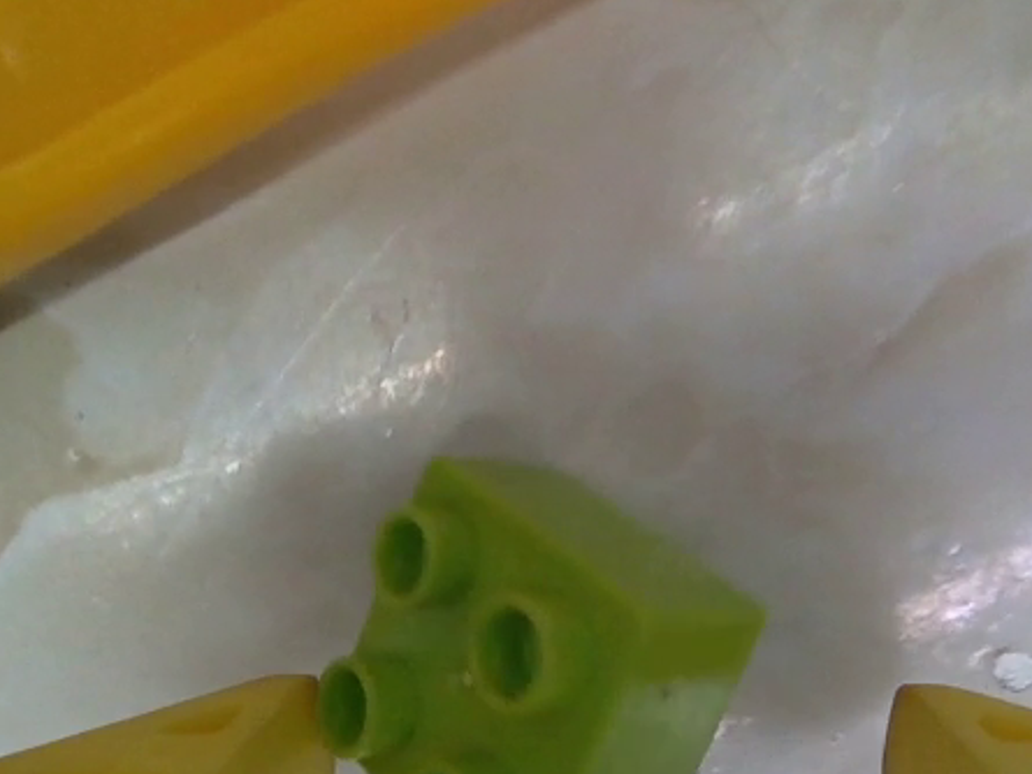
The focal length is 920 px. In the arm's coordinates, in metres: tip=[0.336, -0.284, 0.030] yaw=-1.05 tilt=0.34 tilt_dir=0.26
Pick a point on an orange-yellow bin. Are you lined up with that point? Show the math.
Orange-yellow bin: pixel (110, 3)
Going straight down, the gripper lands at: (609, 727)
Error right in the picture ~ -0.035 m
Error up in the picture ~ 0.063 m
Picture right, in the arm's axes = (cos(yaw), sin(yaw)) = (cos(-1.05), sin(-1.05)) = (0.498, -0.867)
Picture up, in the arm's axes = (-sin(yaw), cos(yaw)) = (0.867, 0.498)
Move = error right * picture right + error up * picture up = -0.035 * (0.498, -0.867) + 0.063 * (0.867, 0.498) = (0.037, 0.062) m
Goal = tip + move = (0.336, -0.284) + (0.037, 0.062) = (0.373, -0.222) m
Distance to move = sqrt(0.037**2 + 0.062**2) = 0.072 m
Lined up (within 0.02 m)? 0.072 >= 0.02, so no
